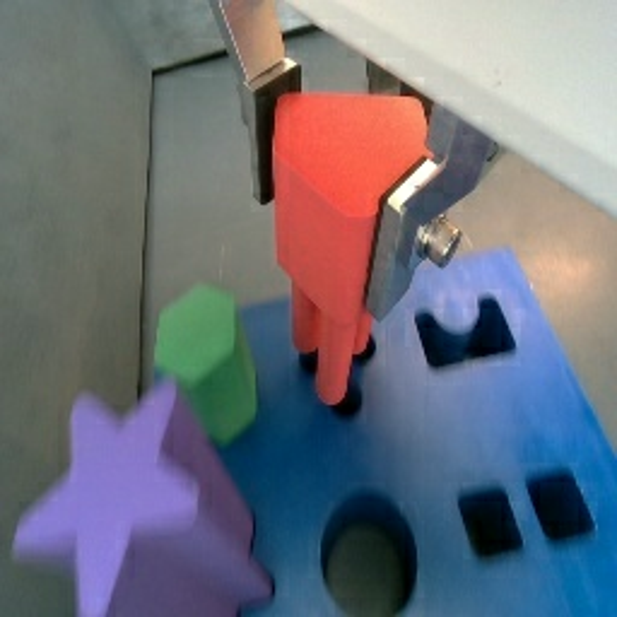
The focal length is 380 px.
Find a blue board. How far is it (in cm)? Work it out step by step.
Pixel: (500, 471)
Endpoints: (247, 433), (601, 433)
Size in the image = 601 - 247 = 354 px
True size ≈ 17.7 cm
Distance = focal length · true size / size in the image = 380 · 17.7 / 354 = 19.0 cm
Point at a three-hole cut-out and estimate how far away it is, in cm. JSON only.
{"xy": [492, 336], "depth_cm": 23.3}
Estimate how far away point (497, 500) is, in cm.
18.2
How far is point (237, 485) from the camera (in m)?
0.19
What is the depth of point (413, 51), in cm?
7.2
